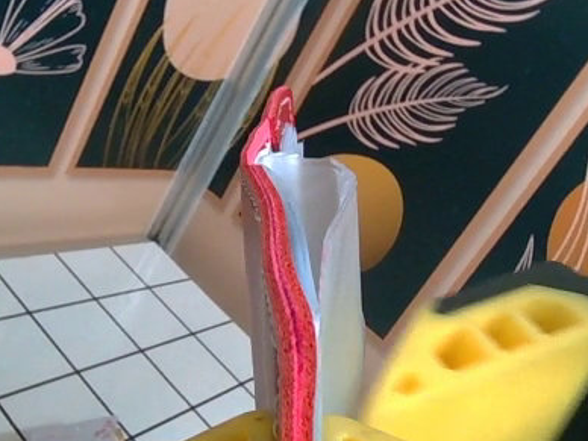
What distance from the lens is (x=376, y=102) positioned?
2.800ft

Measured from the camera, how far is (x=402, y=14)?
82.5 centimetres

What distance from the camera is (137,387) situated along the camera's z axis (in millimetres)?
691

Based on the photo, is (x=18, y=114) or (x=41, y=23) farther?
(x=18, y=114)

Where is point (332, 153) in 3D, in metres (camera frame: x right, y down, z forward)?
(0.057, -0.099, 0.894)

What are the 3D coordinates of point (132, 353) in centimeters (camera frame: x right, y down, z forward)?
(-19.9, 16.5, 73.4)

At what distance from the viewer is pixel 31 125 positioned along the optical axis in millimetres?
714

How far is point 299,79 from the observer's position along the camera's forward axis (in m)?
0.914

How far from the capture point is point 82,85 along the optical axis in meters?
0.736

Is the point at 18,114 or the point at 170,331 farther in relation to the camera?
the point at 170,331

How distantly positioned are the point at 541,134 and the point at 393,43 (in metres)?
0.236

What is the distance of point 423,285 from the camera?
0.834 meters

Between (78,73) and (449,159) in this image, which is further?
(449,159)

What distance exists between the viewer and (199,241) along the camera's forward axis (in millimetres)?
1023

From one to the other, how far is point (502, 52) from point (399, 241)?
11.10 inches

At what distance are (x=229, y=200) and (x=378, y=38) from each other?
34.8 cm

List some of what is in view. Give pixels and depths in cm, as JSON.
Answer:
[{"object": "red card holder", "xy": [282, 315], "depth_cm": 6.9}]

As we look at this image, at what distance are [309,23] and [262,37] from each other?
7.4 cm
